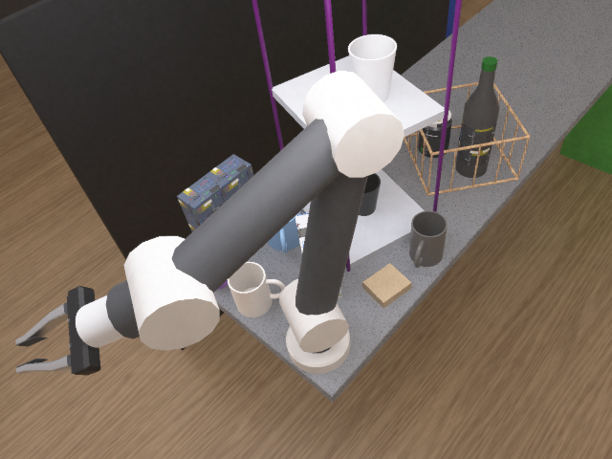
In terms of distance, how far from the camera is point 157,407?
182.9cm

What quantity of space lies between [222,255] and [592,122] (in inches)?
83.58

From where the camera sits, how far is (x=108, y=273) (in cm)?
224.8

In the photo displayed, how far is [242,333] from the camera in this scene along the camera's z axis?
6.518ft

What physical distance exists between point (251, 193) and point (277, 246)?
1.885ft

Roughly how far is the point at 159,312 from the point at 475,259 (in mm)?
1731

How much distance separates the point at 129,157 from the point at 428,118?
806mm

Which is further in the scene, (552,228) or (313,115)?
(552,228)

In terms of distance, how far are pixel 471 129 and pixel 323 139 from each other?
26.31 inches

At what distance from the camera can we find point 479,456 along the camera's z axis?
161.3 centimetres

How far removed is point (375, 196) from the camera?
1174 mm

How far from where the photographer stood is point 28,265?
2330 millimetres

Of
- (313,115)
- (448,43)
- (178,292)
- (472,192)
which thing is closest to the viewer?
(178,292)

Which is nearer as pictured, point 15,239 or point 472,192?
point 472,192

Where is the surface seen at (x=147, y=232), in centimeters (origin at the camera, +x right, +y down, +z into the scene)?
(-46.9, 1.0, 155.0)

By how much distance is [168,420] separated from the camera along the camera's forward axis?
1.795 m

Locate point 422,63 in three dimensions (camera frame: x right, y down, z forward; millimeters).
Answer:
(362, -517, 1632)

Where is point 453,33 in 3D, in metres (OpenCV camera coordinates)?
(0.239, -0.316, 0.846)

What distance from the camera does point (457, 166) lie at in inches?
51.16

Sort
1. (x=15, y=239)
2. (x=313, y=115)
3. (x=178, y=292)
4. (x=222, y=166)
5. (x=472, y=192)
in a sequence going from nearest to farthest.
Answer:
(x=178, y=292), (x=313, y=115), (x=222, y=166), (x=472, y=192), (x=15, y=239)

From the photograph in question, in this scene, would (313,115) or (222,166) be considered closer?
(313,115)

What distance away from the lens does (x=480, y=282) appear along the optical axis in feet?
6.624

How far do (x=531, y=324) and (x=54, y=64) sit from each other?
1.698m
